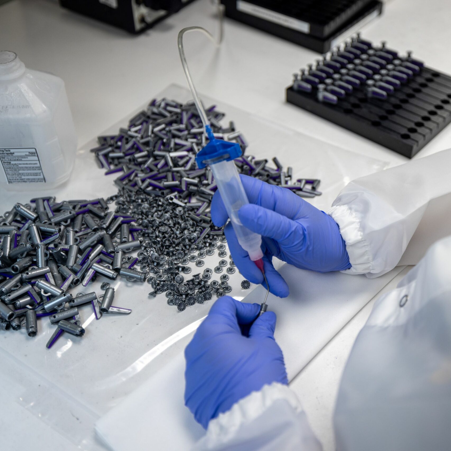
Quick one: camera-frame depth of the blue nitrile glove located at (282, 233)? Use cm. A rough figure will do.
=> It's roughly 67cm from the lens.
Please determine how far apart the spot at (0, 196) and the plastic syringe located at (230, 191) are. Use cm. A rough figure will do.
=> I get 35cm.
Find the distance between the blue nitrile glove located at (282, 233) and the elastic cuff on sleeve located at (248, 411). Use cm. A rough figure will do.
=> Roughly 17cm in a straight line.
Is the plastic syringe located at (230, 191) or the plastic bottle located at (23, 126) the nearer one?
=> Should be the plastic syringe.
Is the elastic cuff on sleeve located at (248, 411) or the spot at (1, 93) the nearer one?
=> Looks like the elastic cuff on sleeve located at (248, 411).
